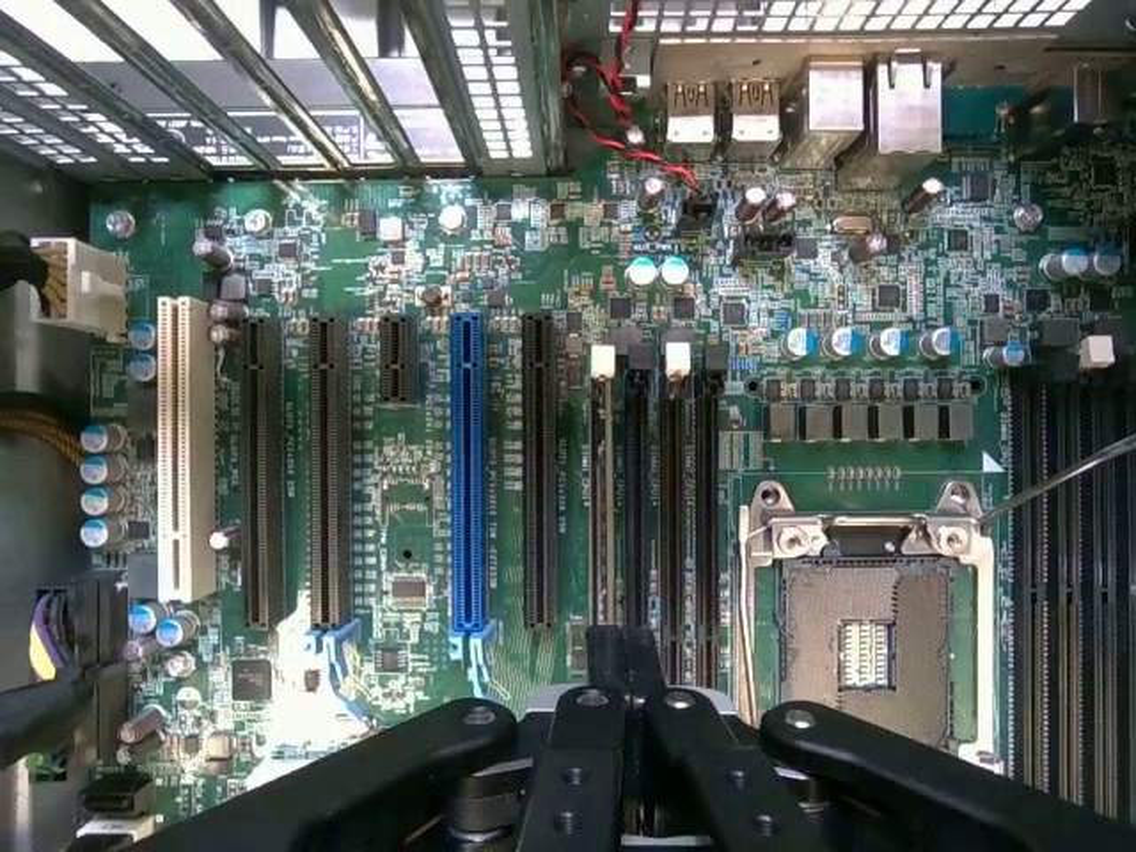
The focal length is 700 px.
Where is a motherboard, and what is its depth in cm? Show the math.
Pixel: (464, 421)
Edge pixels: (128, 485), (1010, 429)
Size in the image = √((1010 − 128)² + (485 − 429)²) = 884 px
Actual size ≈ 26.4 cm
Distance from the camera = focal length × actual size / size in the image = 700 × 26.4 / 884 = 20.9 cm
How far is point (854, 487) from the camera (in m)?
0.206
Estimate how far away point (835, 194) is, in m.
0.206
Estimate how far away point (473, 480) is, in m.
0.202
